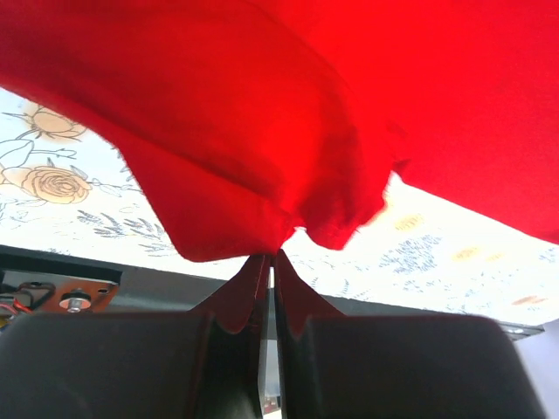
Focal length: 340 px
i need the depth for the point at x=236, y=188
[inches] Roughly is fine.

7 inches

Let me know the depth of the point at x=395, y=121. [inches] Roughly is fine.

6 inches

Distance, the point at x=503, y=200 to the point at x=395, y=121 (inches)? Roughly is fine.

5 inches

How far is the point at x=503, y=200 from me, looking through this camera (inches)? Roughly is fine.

9 inches

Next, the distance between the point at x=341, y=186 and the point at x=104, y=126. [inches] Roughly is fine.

4 inches

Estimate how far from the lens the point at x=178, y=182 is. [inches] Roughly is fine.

6 inches

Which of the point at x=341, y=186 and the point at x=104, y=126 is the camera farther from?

The point at x=341, y=186

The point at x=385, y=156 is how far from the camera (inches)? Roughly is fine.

7 inches

